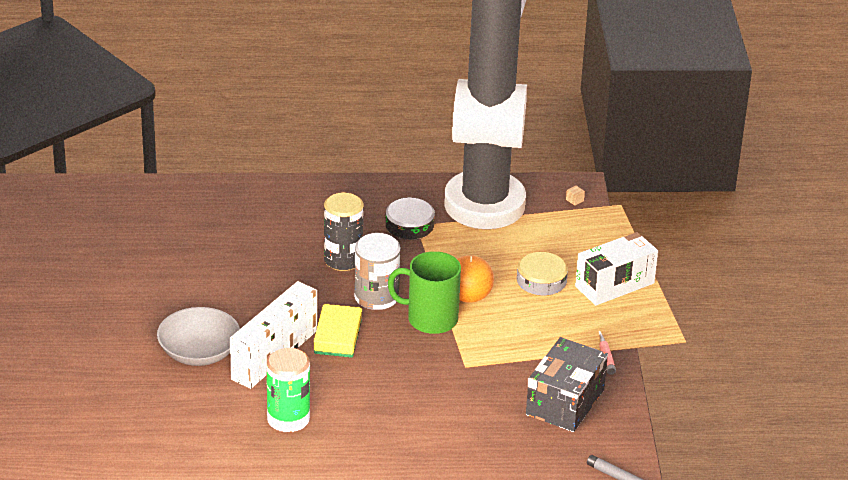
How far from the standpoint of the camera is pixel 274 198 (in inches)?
156.05

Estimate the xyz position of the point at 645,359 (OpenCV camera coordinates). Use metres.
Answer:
(0.485, 0.262, 4.912)

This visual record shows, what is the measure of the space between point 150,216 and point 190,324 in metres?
0.33

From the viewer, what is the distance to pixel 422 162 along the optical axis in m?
5.49

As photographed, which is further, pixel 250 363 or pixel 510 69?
pixel 510 69

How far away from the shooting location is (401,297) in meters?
3.70

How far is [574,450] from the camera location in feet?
11.35

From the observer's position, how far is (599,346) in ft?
11.98

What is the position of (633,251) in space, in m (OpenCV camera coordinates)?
(0.350, 0.019, 3.750)

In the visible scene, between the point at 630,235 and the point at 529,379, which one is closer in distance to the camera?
the point at 529,379

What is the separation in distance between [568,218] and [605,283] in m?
0.24

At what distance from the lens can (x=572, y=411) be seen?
11.383 ft

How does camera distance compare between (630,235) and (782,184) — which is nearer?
(630,235)

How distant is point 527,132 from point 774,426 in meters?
1.19

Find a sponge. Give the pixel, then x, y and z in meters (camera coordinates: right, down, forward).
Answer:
(337,330), at (-0.140, 0.147, 3.633)

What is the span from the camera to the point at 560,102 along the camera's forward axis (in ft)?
18.77

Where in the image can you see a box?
[566,384]

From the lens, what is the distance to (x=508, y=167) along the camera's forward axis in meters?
3.89

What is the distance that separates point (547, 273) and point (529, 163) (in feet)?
5.78
